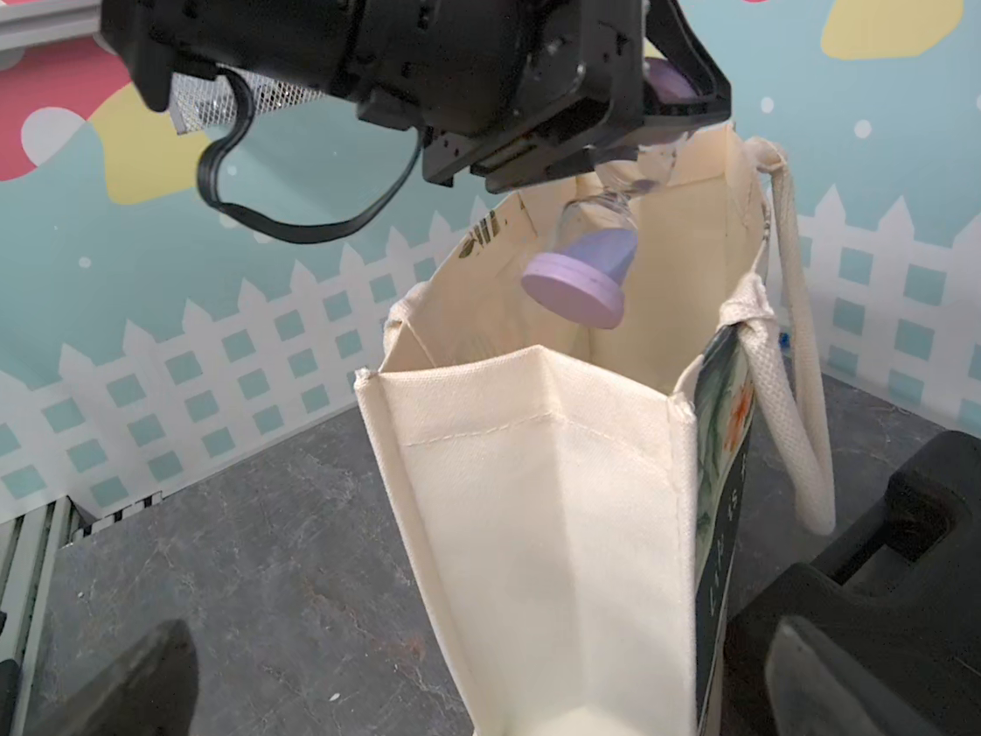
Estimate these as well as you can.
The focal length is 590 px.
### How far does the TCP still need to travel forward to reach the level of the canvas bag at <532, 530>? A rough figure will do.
12 cm

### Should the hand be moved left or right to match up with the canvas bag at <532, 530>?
right

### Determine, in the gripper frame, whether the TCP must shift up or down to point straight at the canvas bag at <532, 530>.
down

